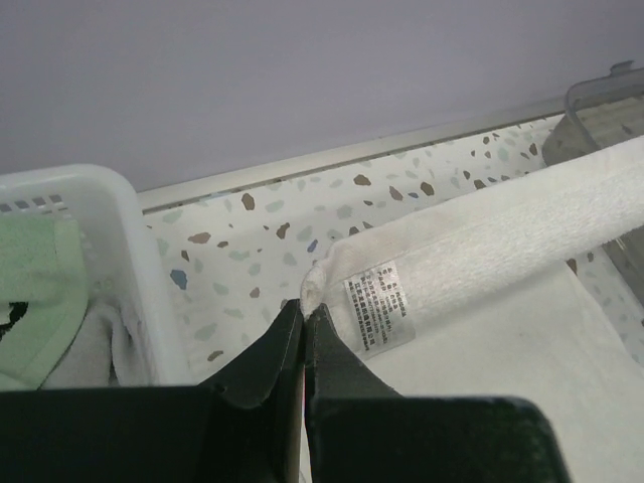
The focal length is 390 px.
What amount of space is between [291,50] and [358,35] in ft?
0.18

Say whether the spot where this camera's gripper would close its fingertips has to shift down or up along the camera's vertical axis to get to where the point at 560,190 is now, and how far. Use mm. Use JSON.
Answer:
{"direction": "up", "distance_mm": 50}

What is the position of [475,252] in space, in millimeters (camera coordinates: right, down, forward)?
(62, 3, 166)

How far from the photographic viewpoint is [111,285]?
0.32 meters

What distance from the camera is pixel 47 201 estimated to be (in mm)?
274

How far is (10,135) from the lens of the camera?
26.6 centimetres

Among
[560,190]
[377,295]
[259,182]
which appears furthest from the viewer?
[259,182]

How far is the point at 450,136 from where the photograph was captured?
491mm

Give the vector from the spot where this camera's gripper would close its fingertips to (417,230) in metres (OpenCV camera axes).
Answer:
(0.044, -0.030, 0.010)

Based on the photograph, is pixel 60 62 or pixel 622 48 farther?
pixel 622 48

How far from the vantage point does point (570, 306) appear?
0.42m

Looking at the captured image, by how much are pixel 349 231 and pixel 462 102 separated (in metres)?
0.21

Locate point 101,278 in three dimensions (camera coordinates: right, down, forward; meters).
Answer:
(-0.186, 0.027, 0.318)

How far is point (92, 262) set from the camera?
325 millimetres

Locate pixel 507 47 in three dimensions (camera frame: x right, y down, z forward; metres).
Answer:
(0.181, -0.199, 0.393)

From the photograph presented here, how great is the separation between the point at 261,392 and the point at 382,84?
355 mm

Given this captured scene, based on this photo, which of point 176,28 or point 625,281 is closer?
point 176,28

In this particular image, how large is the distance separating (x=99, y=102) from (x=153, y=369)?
18.6 cm

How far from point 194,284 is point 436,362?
0.780ft

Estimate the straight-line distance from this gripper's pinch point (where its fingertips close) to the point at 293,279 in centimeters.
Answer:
23.2

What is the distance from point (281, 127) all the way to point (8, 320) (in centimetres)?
26.2

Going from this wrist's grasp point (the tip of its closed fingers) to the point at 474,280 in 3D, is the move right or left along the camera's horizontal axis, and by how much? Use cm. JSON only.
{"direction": "right", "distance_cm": 7.0}

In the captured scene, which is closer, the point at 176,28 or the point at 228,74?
the point at 176,28

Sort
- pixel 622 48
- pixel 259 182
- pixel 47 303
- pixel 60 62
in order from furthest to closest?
pixel 622 48 → pixel 259 182 → pixel 47 303 → pixel 60 62

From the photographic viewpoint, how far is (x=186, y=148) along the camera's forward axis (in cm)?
34.7

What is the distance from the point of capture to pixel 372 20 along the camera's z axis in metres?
0.30

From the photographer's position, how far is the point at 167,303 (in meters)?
0.25
